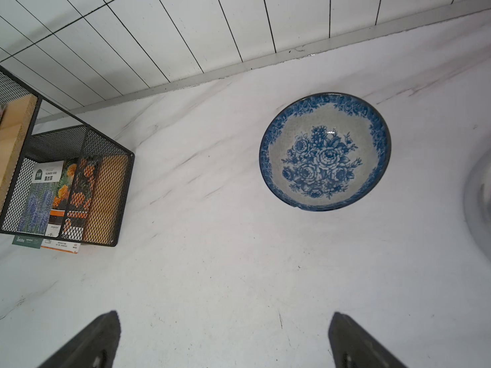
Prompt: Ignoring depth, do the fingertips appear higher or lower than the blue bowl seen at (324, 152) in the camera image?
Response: lower

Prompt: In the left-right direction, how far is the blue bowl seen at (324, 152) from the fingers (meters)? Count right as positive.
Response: 0.115

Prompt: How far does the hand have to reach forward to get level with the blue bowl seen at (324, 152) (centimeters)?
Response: 19.9

